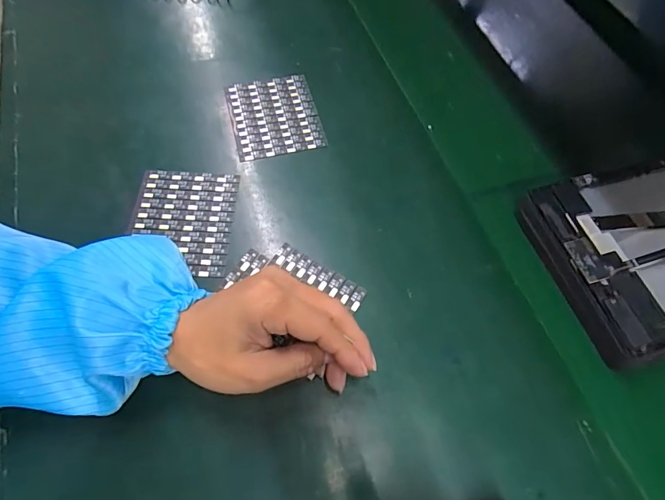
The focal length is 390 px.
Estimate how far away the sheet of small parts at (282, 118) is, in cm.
38.6
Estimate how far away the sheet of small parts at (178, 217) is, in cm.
32.6
